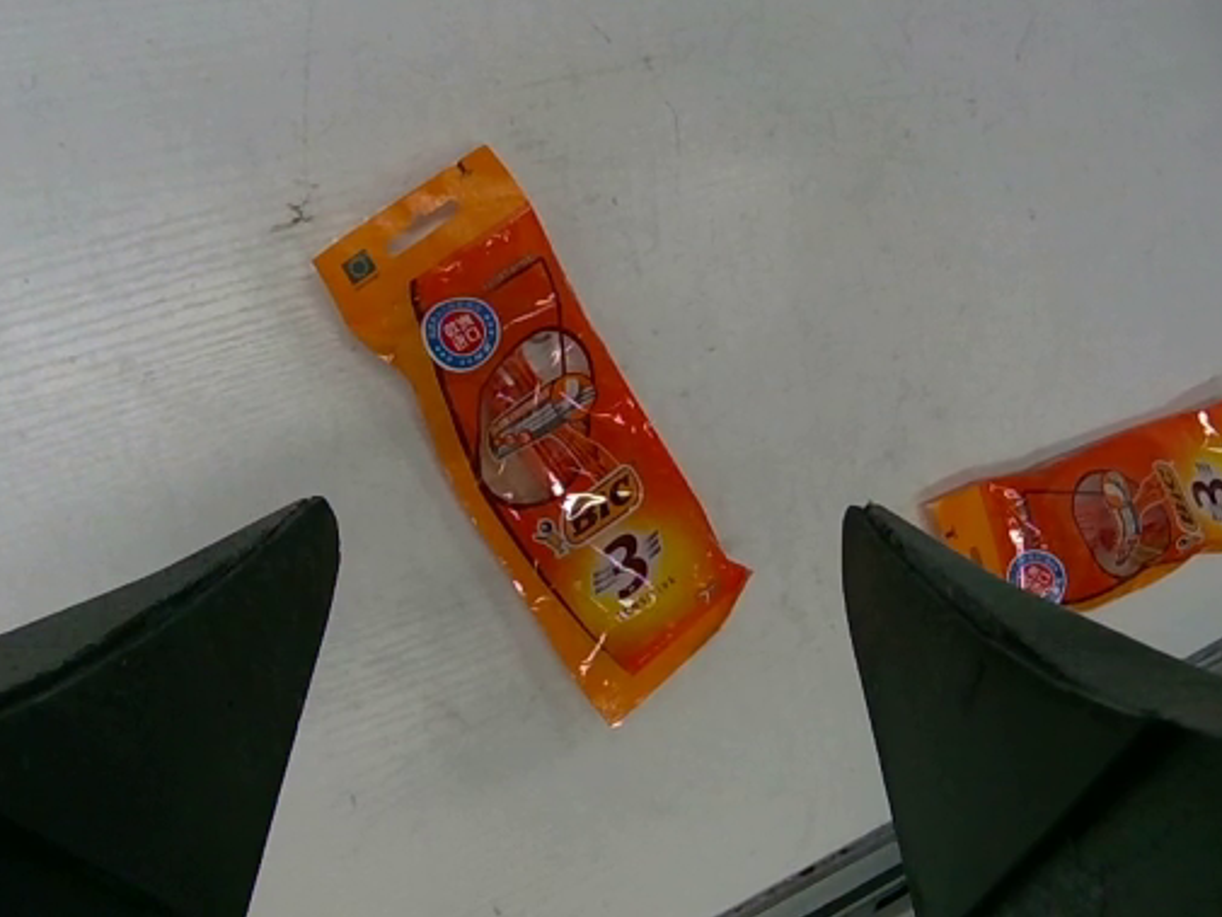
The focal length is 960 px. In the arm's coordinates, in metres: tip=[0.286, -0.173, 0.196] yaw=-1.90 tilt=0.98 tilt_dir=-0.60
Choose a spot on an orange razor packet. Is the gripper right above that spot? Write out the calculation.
Orange razor packet: at (562, 470)
Spot straight below the gripper: (416, 479)
Offset right in the image ≈ 0.046 m
Offset up in the image ≈ 0.004 m
Image right, in the arm's axes = (cos(yaw), sin(yaw)) = (cos(-1.90), sin(-1.90)) = (-0.323, -0.946)
Image up, in the arm's axes = (-sin(yaw), cos(yaw)) = (0.946, -0.323)
Move = offset right × image right + offset up × image up = 0.046 × (-0.323, -0.946) + 0.004 × (0.946, -0.323) = (-0.011, -0.045) m
Goal = tip + move = (0.286, -0.173) + (-0.011, -0.045) = (0.275, -0.218) m
Distance to move = √((-0.011)² + (-0.045)²) = 0.046 m
Lined up (within 0.02 m)? 0.046 ≥ 0.02, so no
